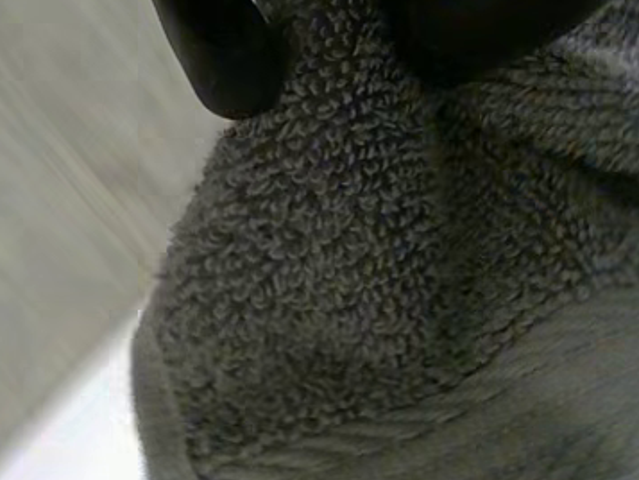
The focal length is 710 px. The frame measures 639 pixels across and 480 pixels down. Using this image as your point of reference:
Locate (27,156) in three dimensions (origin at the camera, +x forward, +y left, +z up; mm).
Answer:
(585, 253, 71)

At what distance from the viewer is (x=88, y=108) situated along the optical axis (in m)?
0.615

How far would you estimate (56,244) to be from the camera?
0.606 metres

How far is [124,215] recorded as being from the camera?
0.644 meters

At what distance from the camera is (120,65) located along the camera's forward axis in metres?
0.629

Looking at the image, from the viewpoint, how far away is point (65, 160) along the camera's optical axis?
1.984 feet

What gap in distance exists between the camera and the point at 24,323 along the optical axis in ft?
1.950

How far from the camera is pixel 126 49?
2.073ft

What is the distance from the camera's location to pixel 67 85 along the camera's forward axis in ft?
1.969

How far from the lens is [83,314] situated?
2.055 feet

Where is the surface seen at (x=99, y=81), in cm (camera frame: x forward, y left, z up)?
(61.8, 20.1, 14.5)
